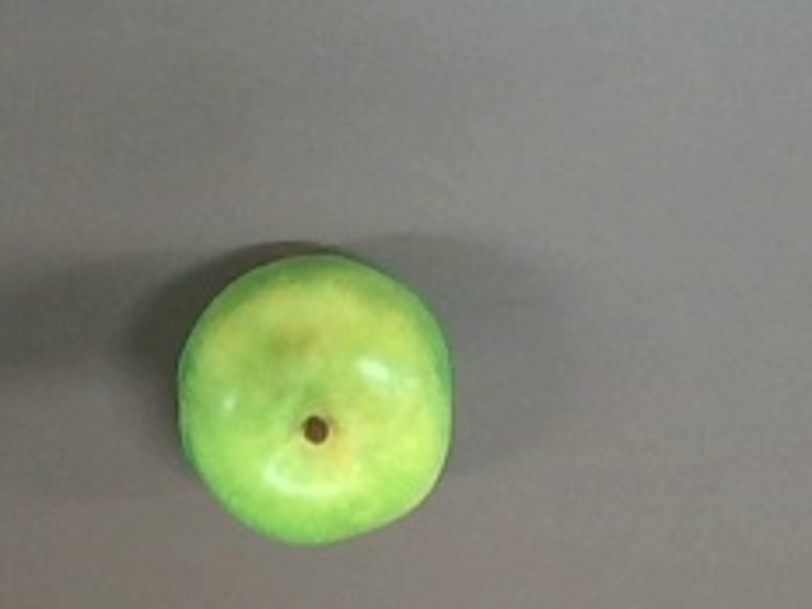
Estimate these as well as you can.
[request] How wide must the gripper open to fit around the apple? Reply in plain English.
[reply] Roughly 0.077 m.
